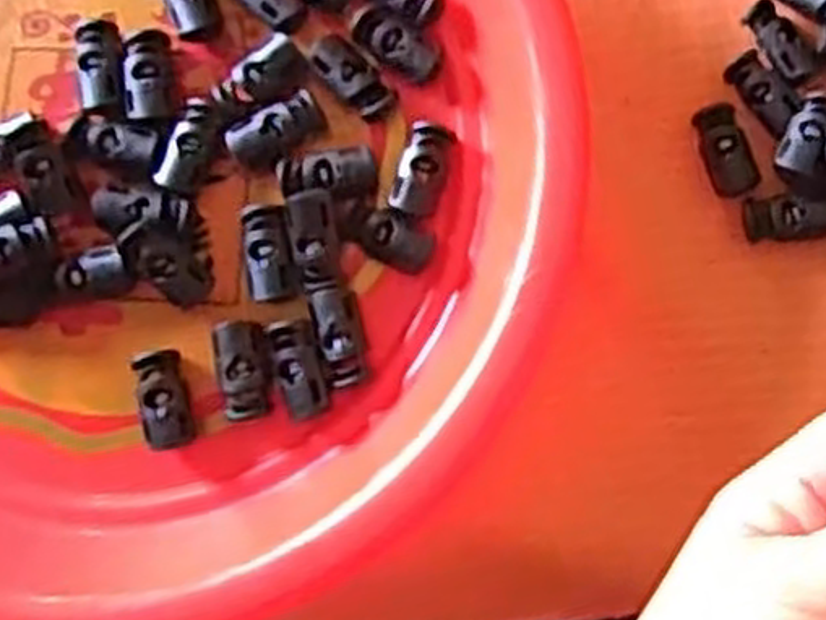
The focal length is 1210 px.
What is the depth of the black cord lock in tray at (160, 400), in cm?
33.4
